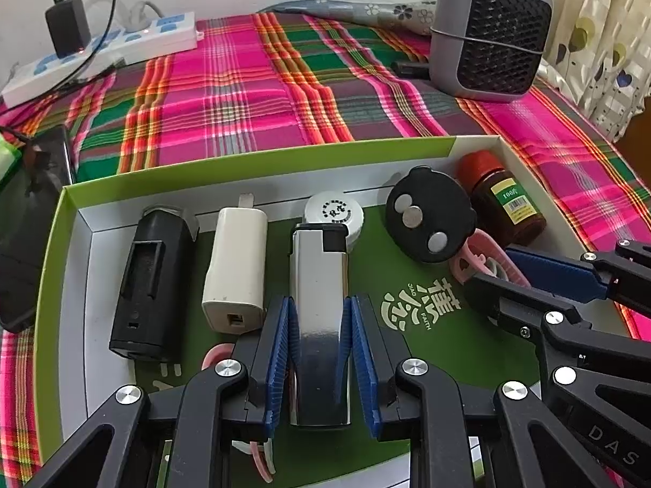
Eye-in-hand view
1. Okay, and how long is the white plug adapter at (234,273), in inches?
1.9 in
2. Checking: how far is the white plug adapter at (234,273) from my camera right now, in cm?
10.6 cm
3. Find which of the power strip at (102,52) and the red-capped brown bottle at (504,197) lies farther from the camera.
The power strip
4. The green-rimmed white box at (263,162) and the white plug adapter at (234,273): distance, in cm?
5.8 cm
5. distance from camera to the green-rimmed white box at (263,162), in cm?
14.5 cm
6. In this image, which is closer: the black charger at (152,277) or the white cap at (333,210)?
The black charger
